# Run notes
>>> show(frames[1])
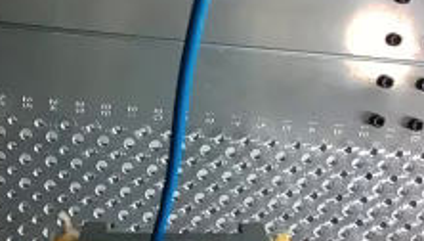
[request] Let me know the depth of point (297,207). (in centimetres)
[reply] 46.9
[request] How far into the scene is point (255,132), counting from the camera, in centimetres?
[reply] 45.0
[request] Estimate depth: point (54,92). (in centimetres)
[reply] 42.9
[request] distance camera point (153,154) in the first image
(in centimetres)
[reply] 44.7
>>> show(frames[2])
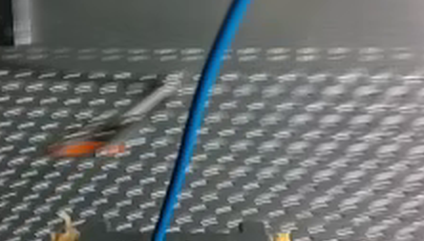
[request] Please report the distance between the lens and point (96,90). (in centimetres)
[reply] 43.1
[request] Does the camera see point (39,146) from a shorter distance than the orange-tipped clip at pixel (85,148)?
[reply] Nope.
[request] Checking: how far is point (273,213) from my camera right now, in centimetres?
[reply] 43.2
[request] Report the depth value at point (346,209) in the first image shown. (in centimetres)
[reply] 47.3
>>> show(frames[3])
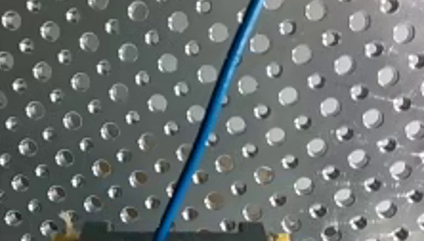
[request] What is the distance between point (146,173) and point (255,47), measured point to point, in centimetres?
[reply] 8.2
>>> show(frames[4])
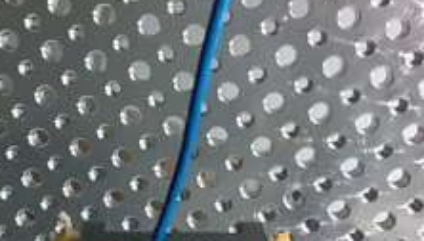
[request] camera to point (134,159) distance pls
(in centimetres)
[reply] 26.0
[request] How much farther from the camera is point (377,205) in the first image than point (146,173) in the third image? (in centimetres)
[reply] 18.3
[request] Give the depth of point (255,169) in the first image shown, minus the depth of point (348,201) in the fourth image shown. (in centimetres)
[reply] 19.6
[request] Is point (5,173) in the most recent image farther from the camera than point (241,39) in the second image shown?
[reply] Nope.
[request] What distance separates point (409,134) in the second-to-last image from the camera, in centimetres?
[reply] 28.1
